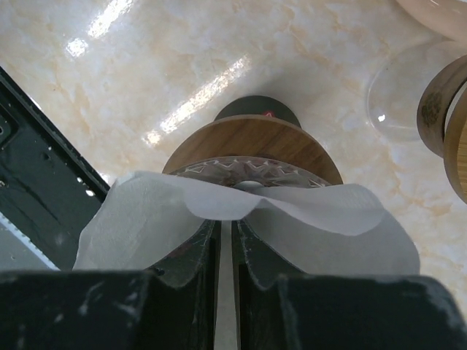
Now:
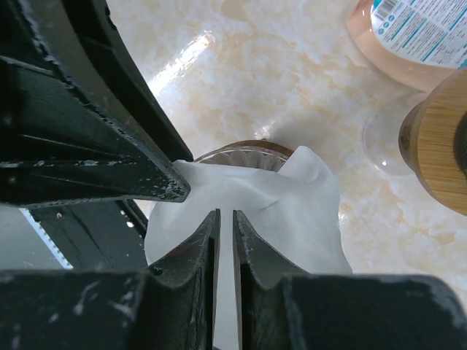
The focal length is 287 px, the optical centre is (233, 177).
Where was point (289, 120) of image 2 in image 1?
[278, 71]
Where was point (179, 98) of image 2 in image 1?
[137, 37]
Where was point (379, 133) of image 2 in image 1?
[386, 90]
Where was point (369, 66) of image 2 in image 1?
[386, 0]
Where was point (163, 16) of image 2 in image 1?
out of view
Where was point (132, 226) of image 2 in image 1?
[93, 195]
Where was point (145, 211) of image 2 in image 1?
[105, 177]
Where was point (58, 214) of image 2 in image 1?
[0, 182]
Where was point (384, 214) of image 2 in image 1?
[379, 183]
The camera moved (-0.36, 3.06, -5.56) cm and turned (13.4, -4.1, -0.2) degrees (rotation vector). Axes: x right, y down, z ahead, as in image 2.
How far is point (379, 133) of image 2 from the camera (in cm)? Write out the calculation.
Match in image 1: (386, 90)
Lens distortion: small
Without the rotation = (386, 90) rotated by (-13.4, 4.1, 0.2) degrees = (406, 158)
Parallax in x = 406 - 379 = 27 px
Pixels from centre = 406 - 233 = 173 px
Depth = (focal length * move right - pixels from centre * move ahead) / parallax = (287 * (-0.36) - 173 * (-5.56)) / 27 = (-103.32 - (-961.88)) / 27 = 858.56 / 27 = 31.8 cm
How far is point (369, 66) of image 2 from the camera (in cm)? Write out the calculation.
Match in image 1: (386, 0)
Lens distortion: small
Without the rotation = (386, 0) rotated by (-13.4, 4.1, 0.2) degrees = (396, 78)
Parallax in x = 396 - 369 = 27 px
Pixels from centre = 396 - 233 = 163 px
Depth = (focal length * move right - pixels from centre * move ahead) / parallax = (287 * (-0.36) - 163 * (-5.56)) / 27 = (-103.32 - (-906.28)) / 27 = 802.96 / 27 = 29.7 cm
